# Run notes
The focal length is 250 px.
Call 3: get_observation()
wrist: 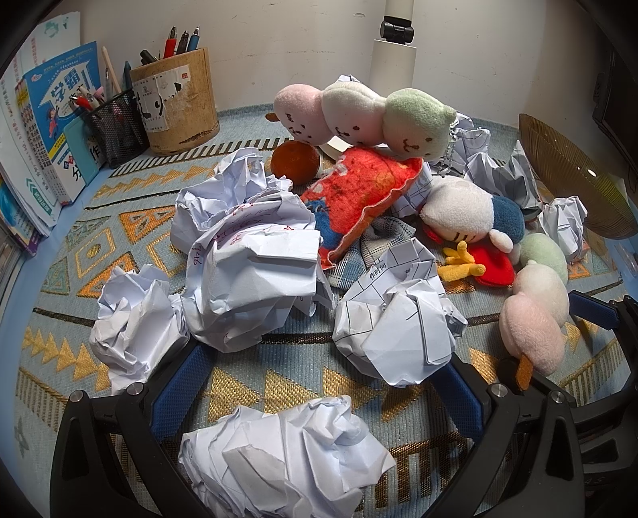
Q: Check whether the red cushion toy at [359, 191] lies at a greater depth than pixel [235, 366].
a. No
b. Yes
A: b. Yes
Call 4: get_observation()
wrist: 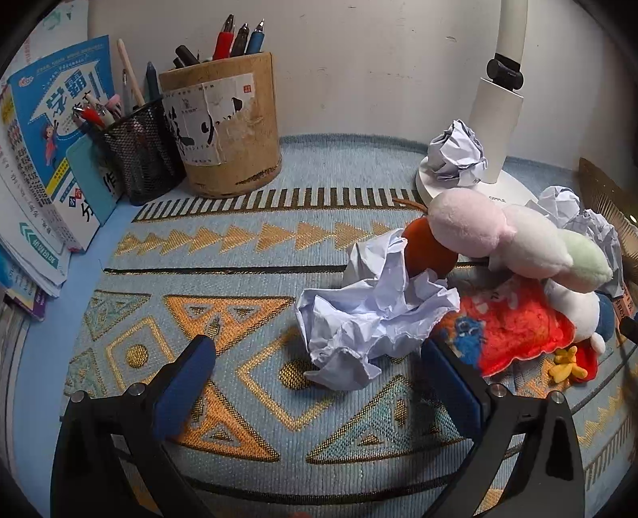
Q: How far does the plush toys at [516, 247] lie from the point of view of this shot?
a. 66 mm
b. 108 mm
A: b. 108 mm
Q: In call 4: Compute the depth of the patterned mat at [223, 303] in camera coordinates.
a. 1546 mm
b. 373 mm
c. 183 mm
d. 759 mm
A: c. 183 mm
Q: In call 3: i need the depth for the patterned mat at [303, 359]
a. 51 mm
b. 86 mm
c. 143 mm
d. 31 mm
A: c. 143 mm
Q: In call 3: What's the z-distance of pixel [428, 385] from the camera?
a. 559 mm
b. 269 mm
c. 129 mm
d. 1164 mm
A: c. 129 mm
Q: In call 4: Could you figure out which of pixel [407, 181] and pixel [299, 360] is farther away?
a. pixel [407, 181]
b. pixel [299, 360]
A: a. pixel [407, 181]
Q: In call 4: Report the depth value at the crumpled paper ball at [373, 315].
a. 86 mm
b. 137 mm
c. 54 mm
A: b. 137 mm
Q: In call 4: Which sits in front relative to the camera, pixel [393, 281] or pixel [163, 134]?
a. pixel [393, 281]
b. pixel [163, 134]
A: a. pixel [393, 281]
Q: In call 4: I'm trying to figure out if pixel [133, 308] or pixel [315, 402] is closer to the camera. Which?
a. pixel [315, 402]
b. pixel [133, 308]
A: a. pixel [315, 402]
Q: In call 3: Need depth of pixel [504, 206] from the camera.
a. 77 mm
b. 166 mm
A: b. 166 mm
